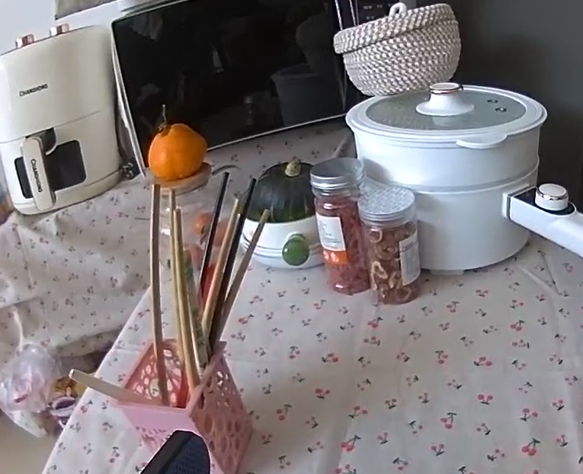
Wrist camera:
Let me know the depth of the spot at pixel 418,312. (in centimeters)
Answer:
48.9 centimeters
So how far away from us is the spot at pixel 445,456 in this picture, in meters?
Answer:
0.330 meters
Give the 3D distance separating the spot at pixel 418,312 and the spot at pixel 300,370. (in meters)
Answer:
0.144 meters
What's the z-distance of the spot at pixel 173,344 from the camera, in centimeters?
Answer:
37.7 centimeters
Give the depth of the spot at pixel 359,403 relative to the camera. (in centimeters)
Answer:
40.2 centimeters
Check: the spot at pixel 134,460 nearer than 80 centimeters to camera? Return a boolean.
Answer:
True
